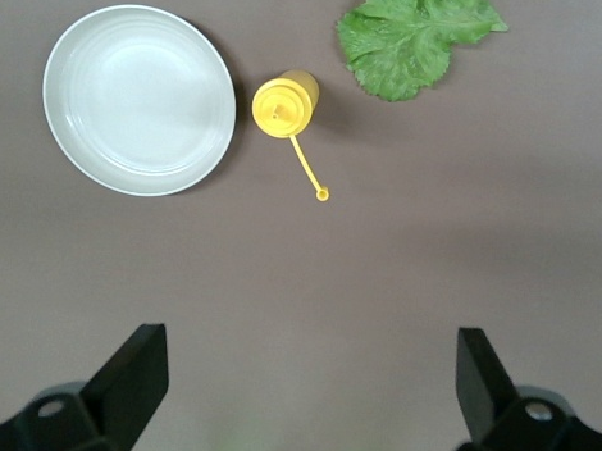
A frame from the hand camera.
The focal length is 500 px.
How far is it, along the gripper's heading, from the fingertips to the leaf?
36.2 centimetres
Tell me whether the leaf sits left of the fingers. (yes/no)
no
